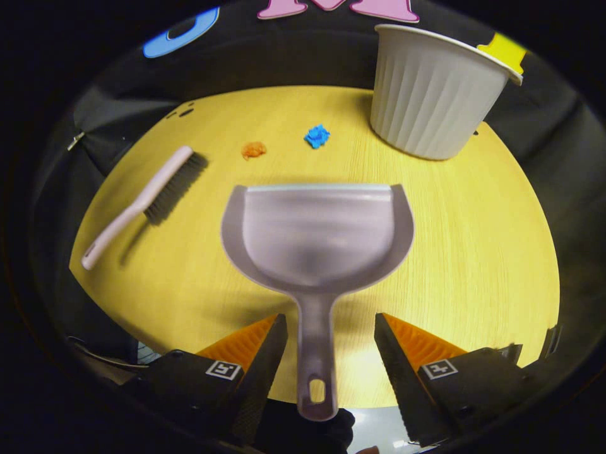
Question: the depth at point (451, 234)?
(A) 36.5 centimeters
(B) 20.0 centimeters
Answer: B

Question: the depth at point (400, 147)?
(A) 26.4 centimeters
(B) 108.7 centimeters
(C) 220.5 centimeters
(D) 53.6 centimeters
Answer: A

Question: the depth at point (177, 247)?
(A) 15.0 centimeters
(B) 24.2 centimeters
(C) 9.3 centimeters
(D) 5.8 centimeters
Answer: B

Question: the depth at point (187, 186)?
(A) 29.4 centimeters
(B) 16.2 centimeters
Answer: A

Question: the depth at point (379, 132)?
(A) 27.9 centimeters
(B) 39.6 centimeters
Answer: A

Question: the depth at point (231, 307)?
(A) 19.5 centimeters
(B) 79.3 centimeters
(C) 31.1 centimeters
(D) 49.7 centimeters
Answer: A

